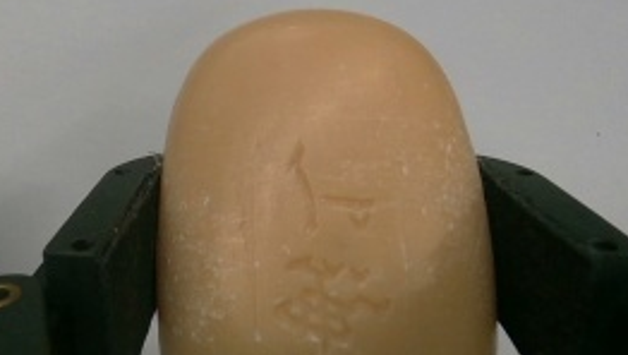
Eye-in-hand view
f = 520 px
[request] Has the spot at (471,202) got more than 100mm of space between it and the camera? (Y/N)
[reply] N
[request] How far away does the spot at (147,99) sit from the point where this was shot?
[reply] 205mm
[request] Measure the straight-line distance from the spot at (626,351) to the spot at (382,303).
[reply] 32mm
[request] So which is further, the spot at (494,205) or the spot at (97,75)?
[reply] the spot at (97,75)
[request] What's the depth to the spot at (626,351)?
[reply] 73mm
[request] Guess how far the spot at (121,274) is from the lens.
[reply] 68mm
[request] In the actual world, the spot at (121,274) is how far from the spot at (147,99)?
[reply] 150mm
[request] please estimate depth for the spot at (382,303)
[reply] 70mm
